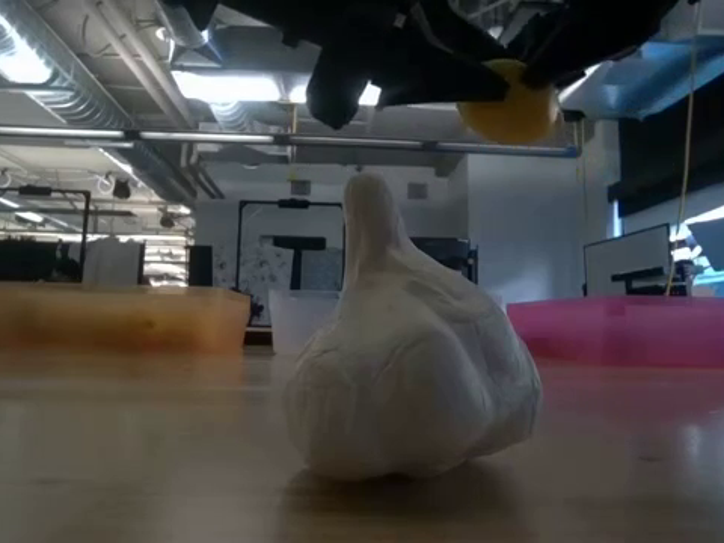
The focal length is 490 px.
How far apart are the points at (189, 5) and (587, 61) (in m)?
0.252
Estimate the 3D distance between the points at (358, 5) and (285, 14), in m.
0.079
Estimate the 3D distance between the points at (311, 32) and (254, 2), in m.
0.041
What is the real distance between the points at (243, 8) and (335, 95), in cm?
11.5
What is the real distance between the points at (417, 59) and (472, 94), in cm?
4.1
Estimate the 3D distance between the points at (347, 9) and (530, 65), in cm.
12.8
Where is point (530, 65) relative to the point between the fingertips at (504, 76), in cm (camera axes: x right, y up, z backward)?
1.2, 0.2, 1.0
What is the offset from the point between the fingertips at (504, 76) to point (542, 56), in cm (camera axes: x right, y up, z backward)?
1.9, 0.7, 1.2
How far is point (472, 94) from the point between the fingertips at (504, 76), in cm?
3.5
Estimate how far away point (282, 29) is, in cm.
32.3
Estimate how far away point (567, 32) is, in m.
0.302
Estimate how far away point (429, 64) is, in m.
0.293
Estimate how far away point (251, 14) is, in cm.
32.7
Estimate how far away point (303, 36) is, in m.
0.324
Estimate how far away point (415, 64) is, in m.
0.296
